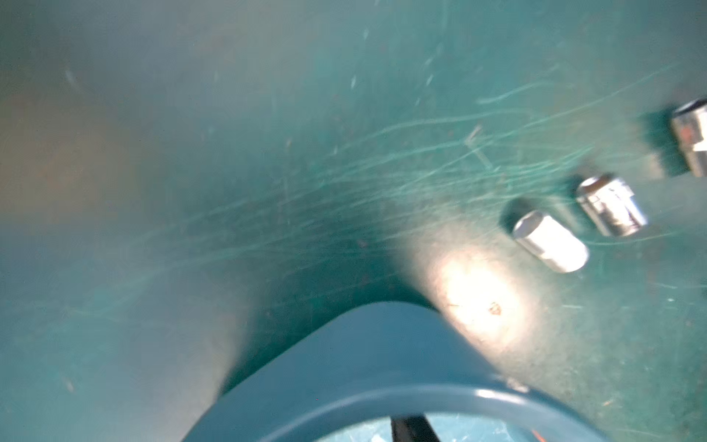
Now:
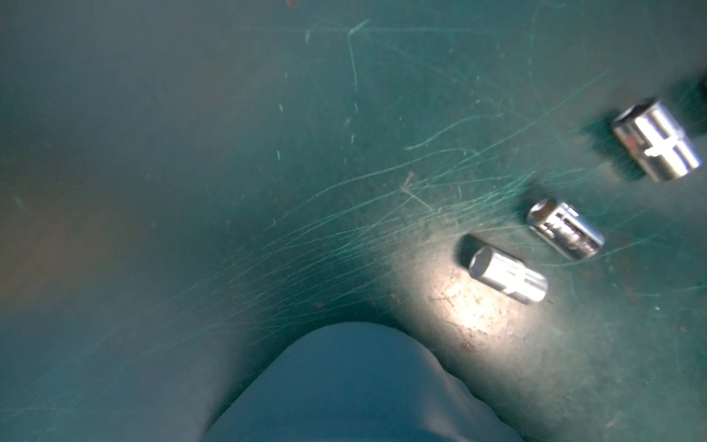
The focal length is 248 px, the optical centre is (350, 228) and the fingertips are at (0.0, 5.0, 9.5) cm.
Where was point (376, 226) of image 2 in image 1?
[433, 174]
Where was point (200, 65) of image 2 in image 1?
out of view
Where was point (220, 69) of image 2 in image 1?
out of view
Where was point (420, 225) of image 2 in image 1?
[476, 181]
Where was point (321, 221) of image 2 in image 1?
[382, 159]
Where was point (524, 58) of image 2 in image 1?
[605, 34]
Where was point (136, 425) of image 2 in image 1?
[152, 339]
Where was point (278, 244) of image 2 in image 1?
[335, 174]
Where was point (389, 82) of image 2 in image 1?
[475, 30]
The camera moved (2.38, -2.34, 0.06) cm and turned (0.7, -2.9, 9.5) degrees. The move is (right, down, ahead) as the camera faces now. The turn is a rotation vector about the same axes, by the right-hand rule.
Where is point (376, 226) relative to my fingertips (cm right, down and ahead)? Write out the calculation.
Match in image 1: (433, 174)
Lens distortion: small
With the camera's turn undone = (433, 174) rotated by (-0.7, 2.9, -9.5) degrees = (437, 162)
Shift in y = 162 - 226 = -64 px
Pixels from centre = 162 - 228 = -66 px
Depth = (focal length * move down - pixels from centre * move ahead) / shift = (248 * (-2.34) - (-66) * 0.06) / (-64) = (-580.32 - (-3.96)) / (-64) = -576.36 / (-64) = 9.0 cm
Right of the camera = (x - centre x) * depth / focal length = (376 - 350) * 9.0 / 248 = 0.9 cm
Down from the camera = (y - centre y) * depth / focal length = (226 - 228) * 9.0 / 248 = -0.1 cm
Offset = (right, down, depth) - fingertips = (0.9, -0.1, 9.0) - (0.0, 5.0, 9.5) = (0.9, -5.1, -0.5) cm
Between the fingers? no
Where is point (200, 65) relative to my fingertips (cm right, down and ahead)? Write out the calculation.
Match in image 1: out of view, so can't triangulate
Estimated depth ~ 8.5 cm
Right of the camera ~ -5.2 cm
Down from the camera ~ -5.3 cm
Offset = (right, down, depth) - fingertips = (-5.2, -5.3, 8.5) - (0.0, 5.0, 9.5) = (-5.2, -10.3, -1.0) cm
Between the fingers? no
